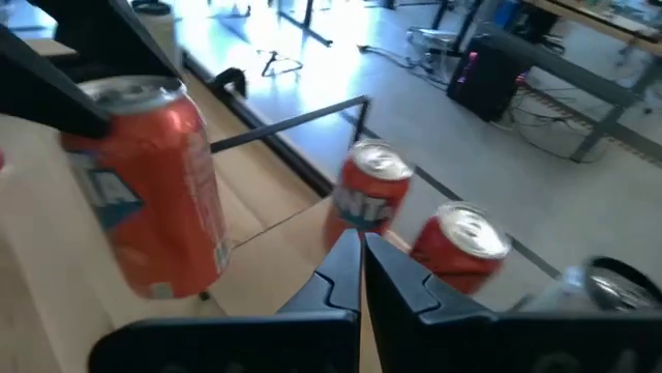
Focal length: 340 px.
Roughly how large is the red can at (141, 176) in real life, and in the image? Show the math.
True size ≈ 12.2 cm
Endpoints: (119, 77), (170, 298)
Size in the image = √((170 - 119)² + (298 - 77)²) = 227 px
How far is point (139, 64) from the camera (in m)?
0.182
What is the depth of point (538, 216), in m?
2.017
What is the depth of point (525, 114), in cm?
299.0
